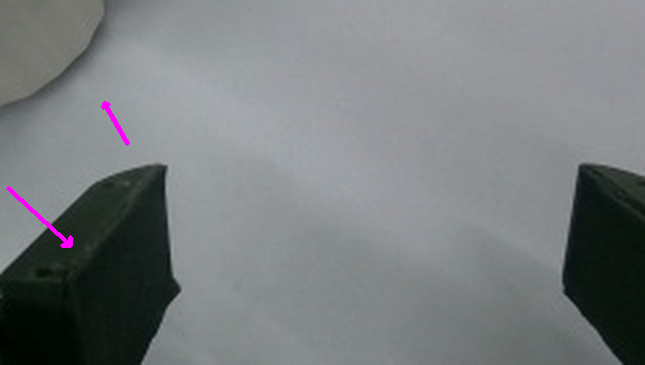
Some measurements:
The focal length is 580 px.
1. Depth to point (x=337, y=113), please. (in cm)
13.7 cm
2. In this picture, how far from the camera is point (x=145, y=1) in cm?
15.6 cm
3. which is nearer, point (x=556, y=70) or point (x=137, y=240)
point (x=137, y=240)
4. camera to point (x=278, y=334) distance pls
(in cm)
11.9 cm
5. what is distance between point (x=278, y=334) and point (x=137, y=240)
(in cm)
4.7 cm
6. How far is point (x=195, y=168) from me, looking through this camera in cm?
13.5 cm
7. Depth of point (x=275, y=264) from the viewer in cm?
12.4 cm
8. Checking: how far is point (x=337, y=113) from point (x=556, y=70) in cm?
5.3 cm
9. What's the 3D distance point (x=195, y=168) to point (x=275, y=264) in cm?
3.0 cm
